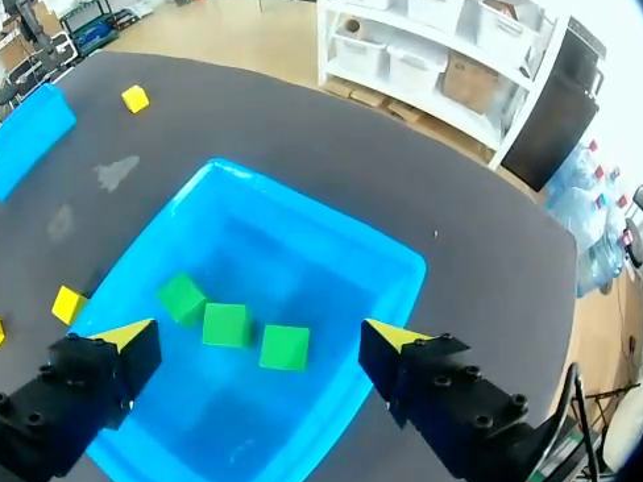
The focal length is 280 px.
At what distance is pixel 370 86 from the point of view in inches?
51.46

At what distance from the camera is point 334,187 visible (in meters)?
0.272

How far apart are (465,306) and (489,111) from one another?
151.5 centimetres

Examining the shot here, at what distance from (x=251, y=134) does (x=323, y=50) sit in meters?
1.338

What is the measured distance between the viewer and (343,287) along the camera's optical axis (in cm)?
22.1

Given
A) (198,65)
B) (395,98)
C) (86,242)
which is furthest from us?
(395,98)

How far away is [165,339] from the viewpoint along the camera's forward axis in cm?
19.1

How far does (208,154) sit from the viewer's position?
286mm

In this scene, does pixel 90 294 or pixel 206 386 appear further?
pixel 90 294

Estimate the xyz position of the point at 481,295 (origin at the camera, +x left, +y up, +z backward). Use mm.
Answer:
(-155, -52, -231)

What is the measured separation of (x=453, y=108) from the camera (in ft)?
3.998

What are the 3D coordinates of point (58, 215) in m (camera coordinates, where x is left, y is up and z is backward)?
(0.334, 0.029, -0.239)

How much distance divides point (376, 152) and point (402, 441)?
0.285 m

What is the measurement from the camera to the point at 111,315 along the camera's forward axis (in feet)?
0.507

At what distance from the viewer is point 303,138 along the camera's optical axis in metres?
0.300

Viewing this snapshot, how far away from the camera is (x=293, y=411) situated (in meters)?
0.177

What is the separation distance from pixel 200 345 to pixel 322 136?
24.9 centimetres

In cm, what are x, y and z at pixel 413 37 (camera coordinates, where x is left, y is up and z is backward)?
(-53.8, 103.6, -111.9)

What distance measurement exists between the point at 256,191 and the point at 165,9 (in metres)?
4.398

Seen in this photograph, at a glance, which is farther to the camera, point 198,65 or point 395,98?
point 395,98

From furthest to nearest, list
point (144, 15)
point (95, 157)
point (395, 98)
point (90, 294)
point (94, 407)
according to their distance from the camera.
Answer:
point (144, 15), point (395, 98), point (95, 157), point (90, 294), point (94, 407)

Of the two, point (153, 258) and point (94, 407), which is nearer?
point (94, 407)

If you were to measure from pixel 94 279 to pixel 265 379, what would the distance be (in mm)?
199
